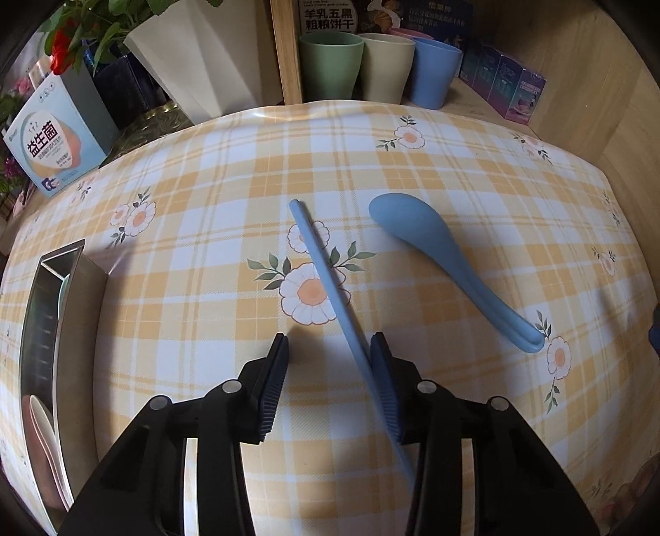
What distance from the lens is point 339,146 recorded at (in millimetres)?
200

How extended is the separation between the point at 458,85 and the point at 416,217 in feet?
1.514

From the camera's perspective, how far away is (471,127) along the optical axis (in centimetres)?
23.0

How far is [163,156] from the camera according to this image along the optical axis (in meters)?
0.213

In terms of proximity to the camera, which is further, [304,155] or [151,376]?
[304,155]

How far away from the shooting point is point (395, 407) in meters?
0.071

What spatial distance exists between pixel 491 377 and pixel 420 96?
0.351 metres

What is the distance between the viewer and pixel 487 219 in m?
0.166

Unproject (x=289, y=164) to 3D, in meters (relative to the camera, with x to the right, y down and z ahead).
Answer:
(-0.032, -0.090, 0.193)

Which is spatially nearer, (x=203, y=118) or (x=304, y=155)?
(x=304, y=155)

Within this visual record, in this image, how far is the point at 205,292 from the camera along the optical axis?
0.144 metres

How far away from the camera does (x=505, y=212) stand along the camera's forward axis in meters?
0.170

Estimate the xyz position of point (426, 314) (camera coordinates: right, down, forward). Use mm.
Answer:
(56, 23, 135)

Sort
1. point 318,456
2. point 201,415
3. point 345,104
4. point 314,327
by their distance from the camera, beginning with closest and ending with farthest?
1. point 201,415
2. point 318,456
3. point 314,327
4. point 345,104

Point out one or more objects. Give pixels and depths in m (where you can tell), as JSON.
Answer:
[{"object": "blue chopstick", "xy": [326, 285], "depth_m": 0.144}, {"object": "blue spoon", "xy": [437, 248], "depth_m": 0.138}, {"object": "checked counter", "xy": [454, 165], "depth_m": 0.195}, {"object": "metal tray", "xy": [62, 289]}]

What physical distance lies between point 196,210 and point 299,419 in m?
0.165

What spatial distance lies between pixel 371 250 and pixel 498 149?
21.7 cm

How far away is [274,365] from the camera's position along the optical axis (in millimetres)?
93
